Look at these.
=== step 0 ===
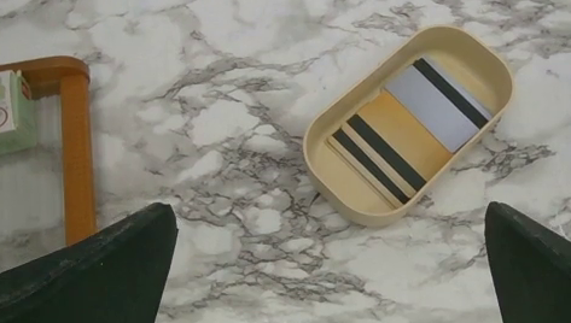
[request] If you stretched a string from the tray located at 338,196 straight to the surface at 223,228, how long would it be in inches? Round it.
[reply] roughly 4 inches
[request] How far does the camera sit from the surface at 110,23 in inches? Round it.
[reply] roughly 20 inches
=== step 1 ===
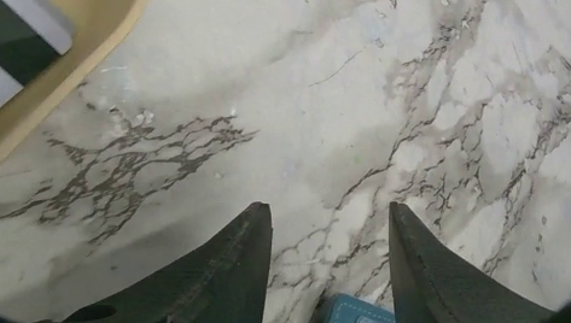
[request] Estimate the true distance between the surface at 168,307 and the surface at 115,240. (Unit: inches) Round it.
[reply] roughly 3 inches
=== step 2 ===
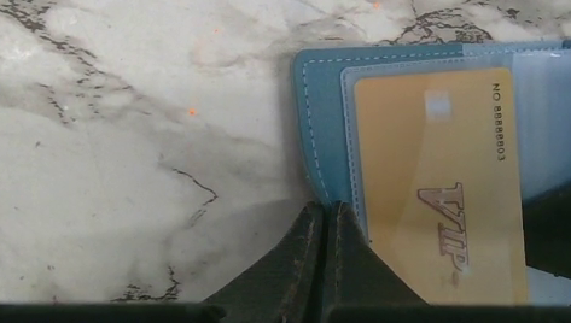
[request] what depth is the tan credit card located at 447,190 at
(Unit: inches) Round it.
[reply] roughly 6 inches
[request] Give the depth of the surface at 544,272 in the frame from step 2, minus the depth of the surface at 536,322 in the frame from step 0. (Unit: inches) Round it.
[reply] 3 inches
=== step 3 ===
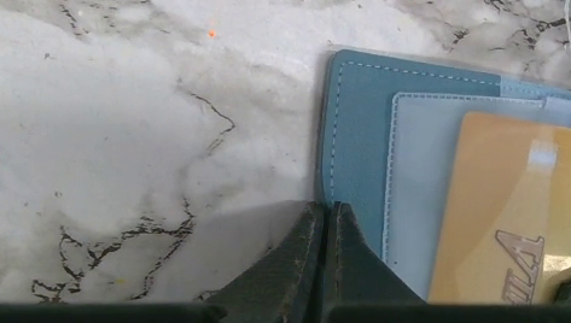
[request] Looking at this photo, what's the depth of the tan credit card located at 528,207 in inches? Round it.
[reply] roughly 6 inches
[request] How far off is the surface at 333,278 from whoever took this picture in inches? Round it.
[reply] roughly 4 inches
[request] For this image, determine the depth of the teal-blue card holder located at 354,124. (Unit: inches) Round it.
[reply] roughly 6 inches
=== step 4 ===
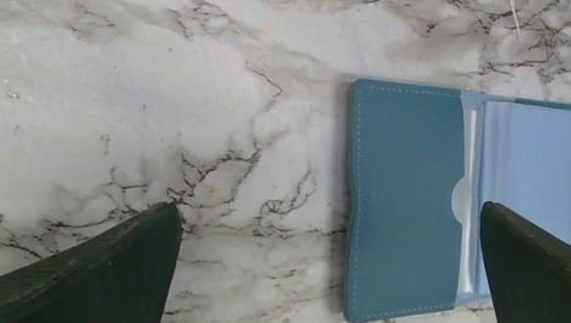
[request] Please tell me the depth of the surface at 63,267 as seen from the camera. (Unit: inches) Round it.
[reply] roughly 4 inches
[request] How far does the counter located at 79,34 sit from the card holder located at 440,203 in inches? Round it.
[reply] roughly 6 inches
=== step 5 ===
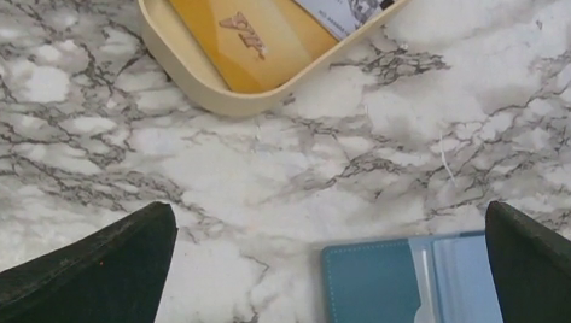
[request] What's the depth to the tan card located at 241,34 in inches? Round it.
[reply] roughly 13 inches
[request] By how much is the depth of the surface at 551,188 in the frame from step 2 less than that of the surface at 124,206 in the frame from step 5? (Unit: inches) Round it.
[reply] 5 inches
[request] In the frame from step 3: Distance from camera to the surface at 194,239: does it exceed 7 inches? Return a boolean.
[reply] false
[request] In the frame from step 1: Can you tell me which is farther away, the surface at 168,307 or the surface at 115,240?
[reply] the surface at 115,240
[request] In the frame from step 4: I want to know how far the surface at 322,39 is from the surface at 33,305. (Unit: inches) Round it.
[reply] roughly 6 inches
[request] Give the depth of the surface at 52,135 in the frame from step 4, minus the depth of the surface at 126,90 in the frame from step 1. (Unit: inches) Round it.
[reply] 1 inch
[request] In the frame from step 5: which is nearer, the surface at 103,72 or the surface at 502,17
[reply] the surface at 103,72
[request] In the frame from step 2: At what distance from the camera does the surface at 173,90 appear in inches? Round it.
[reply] roughly 6 inches
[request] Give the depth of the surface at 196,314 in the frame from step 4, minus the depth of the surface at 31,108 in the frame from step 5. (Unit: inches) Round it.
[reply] -3 inches
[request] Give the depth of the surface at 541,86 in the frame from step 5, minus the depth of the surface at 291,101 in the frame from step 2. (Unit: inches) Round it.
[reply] 9 inches
